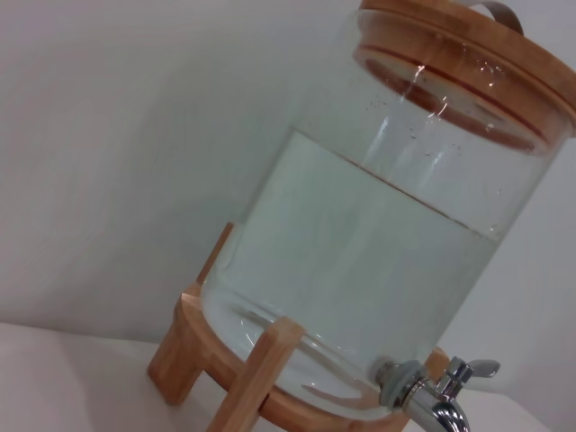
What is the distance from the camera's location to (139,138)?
1.326ft

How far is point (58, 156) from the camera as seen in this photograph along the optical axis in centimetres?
38.3

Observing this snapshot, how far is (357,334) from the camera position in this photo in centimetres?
30.5

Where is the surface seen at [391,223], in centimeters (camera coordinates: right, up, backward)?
(5.6, -0.3, -28.4)

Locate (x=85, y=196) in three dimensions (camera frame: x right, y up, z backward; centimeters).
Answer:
(-14.5, 1.6, -40.4)

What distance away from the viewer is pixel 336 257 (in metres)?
0.295

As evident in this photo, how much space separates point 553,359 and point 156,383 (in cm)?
72.2

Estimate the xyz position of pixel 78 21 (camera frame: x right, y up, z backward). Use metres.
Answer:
(-0.130, 0.126, -0.353)

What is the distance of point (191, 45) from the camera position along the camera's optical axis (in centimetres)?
39.3

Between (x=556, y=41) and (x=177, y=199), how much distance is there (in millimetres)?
417

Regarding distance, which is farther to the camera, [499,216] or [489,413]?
[489,413]

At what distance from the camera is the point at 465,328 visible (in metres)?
0.736

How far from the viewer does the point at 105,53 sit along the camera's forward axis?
0.369 metres

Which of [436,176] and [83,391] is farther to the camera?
[83,391]

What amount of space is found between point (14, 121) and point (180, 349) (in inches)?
7.72

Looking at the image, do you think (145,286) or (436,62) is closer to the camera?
(436,62)

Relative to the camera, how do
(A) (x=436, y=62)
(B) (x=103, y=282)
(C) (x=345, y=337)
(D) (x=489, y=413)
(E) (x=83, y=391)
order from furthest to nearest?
(D) (x=489, y=413) → (B) (x=103, y=282) → (E) (x=83, y=391) → (C) (x=345, y=337) → (A) (x=436, y=62)

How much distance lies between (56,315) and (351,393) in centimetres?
24.9

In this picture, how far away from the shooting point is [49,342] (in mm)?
408

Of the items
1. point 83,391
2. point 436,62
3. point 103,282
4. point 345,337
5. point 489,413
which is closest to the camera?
point 436,62

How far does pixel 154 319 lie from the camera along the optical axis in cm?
48.3

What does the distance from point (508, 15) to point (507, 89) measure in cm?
7.3

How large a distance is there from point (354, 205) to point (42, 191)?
0.751 ft
